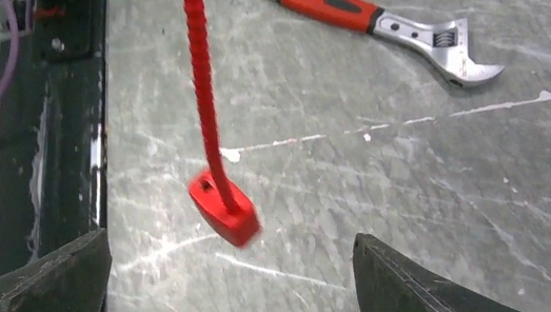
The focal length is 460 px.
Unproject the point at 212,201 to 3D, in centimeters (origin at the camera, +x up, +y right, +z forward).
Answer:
(-2.2, -3.0, 21.5)

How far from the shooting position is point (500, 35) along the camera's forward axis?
0.457m

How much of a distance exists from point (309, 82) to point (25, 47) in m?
0.328

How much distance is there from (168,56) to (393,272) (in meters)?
0.431

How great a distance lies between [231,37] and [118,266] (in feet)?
0.856

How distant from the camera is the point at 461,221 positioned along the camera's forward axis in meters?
0.392

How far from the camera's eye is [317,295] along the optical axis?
14.96 inches

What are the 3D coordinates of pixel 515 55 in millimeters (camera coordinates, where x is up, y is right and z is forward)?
(93, 223, 447)

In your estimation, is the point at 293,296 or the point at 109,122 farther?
the point at 109,122

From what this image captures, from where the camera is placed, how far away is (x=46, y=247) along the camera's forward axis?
0.420 meters

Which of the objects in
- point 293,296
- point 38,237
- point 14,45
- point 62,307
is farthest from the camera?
point 14,45

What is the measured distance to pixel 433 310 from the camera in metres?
0.086

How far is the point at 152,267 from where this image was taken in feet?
1.328

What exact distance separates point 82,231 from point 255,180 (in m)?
0.174

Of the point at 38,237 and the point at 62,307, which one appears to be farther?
the point at 38,237

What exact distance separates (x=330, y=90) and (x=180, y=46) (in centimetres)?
17.0

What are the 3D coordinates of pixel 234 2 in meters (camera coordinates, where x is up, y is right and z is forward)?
(0.167, -0.046, 0.510)

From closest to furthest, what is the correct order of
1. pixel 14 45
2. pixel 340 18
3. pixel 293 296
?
pixel 293 296 < pixel 340 18 < pixel 14 45

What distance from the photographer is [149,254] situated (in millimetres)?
410

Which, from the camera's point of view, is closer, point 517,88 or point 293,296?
point 293,296

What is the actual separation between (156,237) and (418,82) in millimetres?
287

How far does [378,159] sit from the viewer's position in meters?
0.421

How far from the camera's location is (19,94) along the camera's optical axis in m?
0.493
